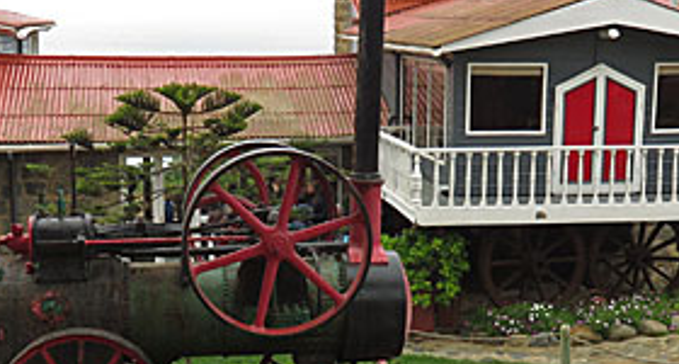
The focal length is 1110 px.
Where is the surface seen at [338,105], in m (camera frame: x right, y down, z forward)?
(-0.03, -1.36, 19.76)

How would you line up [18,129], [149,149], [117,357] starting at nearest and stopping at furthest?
1. [117,357]
2. [149,149]
3. [18,129]

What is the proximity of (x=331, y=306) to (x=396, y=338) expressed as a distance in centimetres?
65

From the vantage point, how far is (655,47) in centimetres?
1623

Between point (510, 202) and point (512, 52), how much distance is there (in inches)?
84.7

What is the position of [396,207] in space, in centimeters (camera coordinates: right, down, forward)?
(85, 38, 1659)

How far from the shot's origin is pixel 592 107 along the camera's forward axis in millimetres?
16233

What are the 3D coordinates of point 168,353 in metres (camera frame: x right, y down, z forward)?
(-1.45, 1.45, 9.35)

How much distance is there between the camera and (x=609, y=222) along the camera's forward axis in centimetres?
1576

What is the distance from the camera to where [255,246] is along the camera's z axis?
8990mm

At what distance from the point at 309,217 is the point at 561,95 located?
7.00 meters

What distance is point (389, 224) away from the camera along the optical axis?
1808 cm

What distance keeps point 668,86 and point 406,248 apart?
15.2ft

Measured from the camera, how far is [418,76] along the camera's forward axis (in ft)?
59.4

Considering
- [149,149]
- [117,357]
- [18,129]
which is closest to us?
[117,357]

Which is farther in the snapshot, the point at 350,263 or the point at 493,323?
the point at 493,323

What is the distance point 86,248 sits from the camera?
9098 mm

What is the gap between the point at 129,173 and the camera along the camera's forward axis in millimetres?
13842

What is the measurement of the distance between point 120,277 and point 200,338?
841 mm

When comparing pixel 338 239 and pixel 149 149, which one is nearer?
pixel 338 239

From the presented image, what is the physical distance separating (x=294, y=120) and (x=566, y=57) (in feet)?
16.9

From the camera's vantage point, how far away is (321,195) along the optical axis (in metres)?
10.6

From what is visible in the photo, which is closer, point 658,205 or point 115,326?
point 115,326
